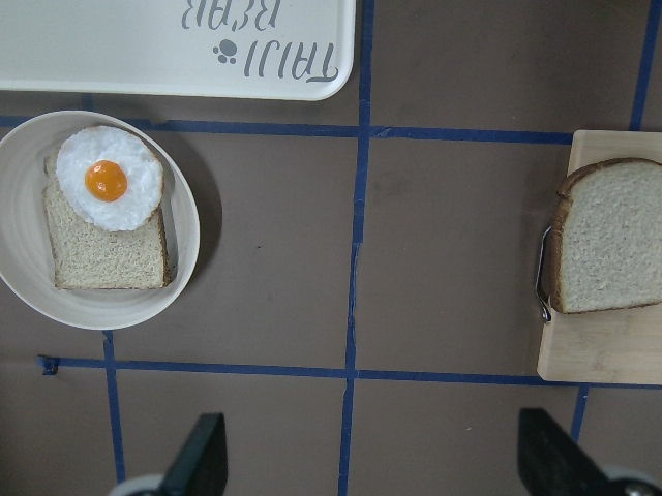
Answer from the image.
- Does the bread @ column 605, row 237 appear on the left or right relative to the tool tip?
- Right.
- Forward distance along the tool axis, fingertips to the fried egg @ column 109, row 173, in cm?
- 25.9 cm.
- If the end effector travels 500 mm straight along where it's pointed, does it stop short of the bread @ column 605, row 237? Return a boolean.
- False
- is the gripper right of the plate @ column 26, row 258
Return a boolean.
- True
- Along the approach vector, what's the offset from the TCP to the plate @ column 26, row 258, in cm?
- 29.2 cm.
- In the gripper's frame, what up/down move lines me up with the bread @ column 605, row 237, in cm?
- Up: 3.8 cm.
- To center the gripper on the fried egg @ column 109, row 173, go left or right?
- Left.
